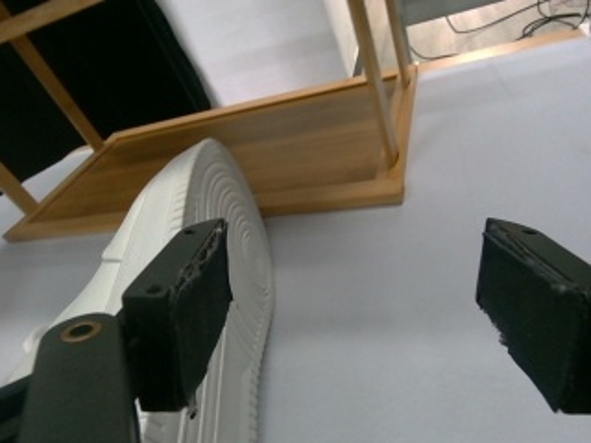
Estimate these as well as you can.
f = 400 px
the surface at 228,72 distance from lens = 78.9 inches
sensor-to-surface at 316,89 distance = 19.0 inches
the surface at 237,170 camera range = 10.5 inches
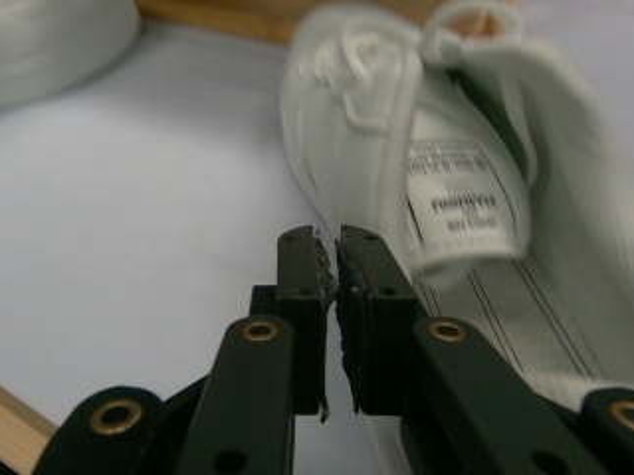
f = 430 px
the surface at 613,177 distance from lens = 6.1 inches
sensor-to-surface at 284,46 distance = 13.0 inches
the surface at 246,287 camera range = 8.1 inches
